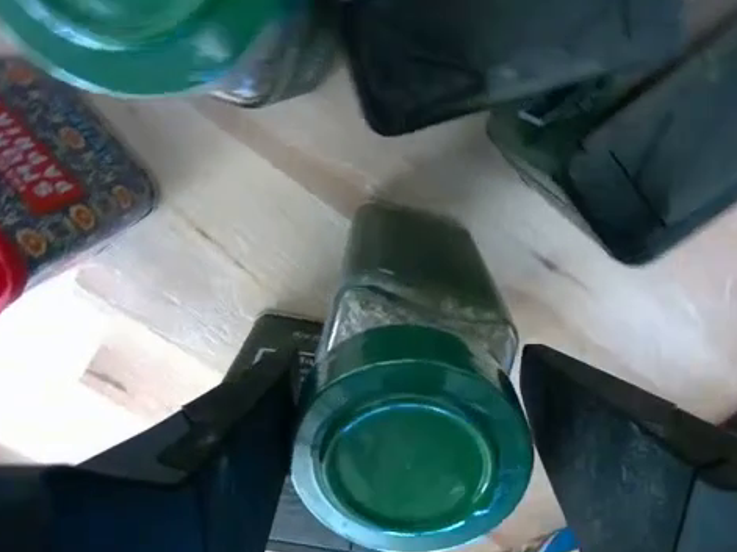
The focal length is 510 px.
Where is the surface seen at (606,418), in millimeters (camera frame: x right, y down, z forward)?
(35, 21, 73)

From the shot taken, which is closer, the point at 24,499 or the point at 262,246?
the point at 24,499

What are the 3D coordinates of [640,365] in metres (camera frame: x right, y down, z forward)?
(0.108, 0.035, 0.199)

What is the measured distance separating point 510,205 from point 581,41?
9.5 cm

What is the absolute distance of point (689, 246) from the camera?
0.592 ft

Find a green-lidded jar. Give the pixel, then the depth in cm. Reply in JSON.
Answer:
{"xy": [409, 462], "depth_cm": 8.0}

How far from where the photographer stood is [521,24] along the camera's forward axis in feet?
0.277

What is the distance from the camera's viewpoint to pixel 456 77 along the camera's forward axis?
8.8 centimetres

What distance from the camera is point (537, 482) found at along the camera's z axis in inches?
8.77

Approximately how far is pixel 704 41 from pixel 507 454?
0.076 m

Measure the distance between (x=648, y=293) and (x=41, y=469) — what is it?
0.199 metres

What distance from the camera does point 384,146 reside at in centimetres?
17.2

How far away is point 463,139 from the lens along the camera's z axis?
17.1cm

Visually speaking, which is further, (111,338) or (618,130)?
(111,338)

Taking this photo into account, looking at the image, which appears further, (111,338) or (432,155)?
(111,338)

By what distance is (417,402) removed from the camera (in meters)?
0.078

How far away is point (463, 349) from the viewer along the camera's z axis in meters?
0.084

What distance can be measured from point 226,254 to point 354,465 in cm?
12.7
